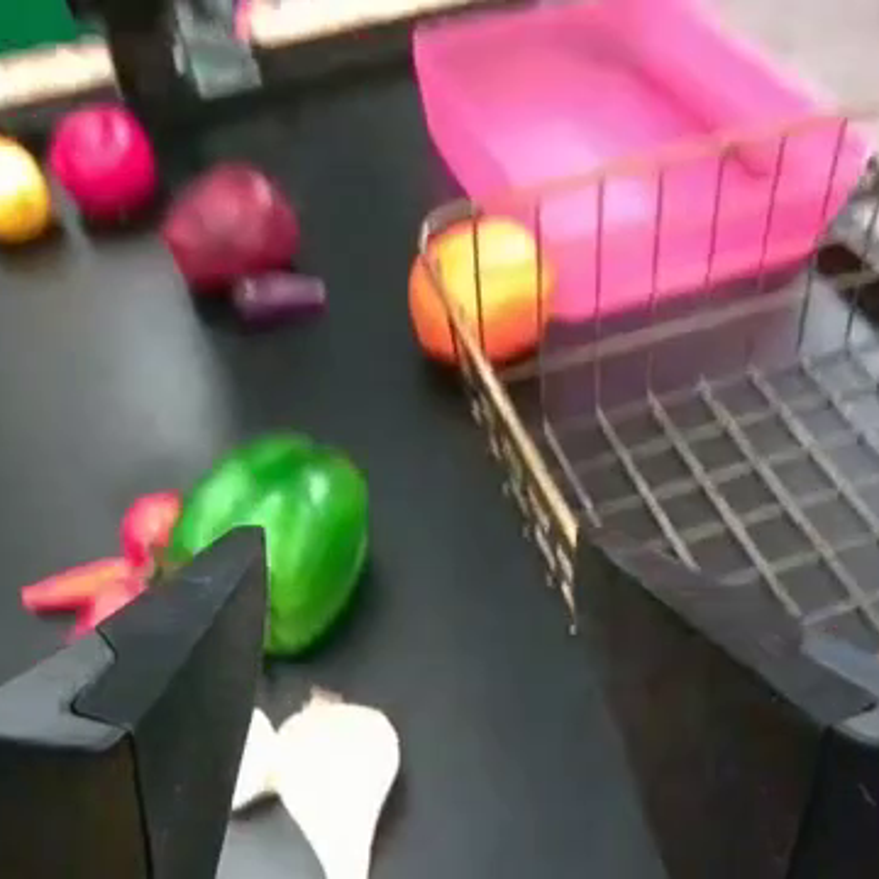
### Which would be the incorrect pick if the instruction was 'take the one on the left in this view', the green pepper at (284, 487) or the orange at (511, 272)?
The orange.

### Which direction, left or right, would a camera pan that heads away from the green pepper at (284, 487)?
Right.

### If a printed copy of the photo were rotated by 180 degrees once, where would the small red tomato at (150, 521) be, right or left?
Right.

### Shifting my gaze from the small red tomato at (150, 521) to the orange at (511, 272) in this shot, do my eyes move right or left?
Right.

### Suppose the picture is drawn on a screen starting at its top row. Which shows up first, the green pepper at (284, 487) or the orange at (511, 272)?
The orange.

